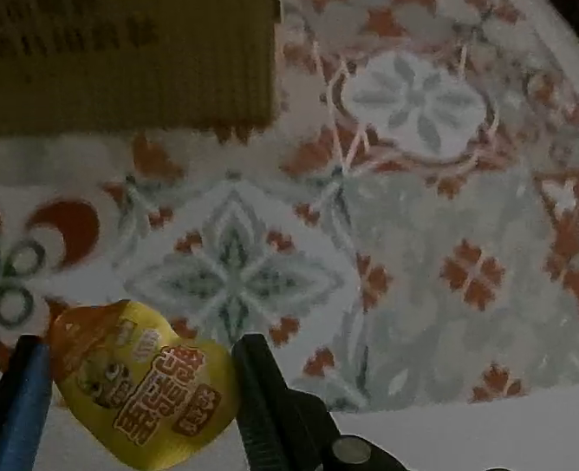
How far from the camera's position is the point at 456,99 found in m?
0.255

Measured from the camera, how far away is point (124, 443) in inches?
3.88

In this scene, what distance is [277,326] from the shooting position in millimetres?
180

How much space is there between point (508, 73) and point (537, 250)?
11.6cm

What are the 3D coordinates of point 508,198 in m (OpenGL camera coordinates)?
(0.096, 0.014, -0.219)

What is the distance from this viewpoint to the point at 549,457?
0.156 metres

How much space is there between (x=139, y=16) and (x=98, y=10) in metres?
0.016

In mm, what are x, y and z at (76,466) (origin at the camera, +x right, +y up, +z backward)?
(-62, -73, -146)

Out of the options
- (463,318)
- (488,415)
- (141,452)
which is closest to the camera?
(141,452)

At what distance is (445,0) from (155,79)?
210 millimetres

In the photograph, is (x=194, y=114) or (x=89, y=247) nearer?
(x=89, y=247)

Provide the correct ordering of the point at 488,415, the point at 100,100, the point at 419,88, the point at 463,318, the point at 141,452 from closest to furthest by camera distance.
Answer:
1. the point at 141,452
2. the point at 488,415
3. the point at 463,318
4. the point at 100,100
5. the point at 419,88

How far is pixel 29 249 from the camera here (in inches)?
7.54

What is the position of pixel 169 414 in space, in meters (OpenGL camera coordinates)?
(-0.023, -0.036, -0.102)

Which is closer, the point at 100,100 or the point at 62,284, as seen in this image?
the point at 62,284

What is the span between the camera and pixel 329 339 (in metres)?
0.179

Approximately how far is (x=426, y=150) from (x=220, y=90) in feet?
0.309

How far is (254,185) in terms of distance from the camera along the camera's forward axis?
0.216m

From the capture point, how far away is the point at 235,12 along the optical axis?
0.602 feet

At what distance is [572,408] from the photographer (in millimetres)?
166

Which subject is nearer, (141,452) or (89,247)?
(141,452)

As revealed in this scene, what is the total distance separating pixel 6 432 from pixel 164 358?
0.128 ft

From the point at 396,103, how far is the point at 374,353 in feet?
0.415
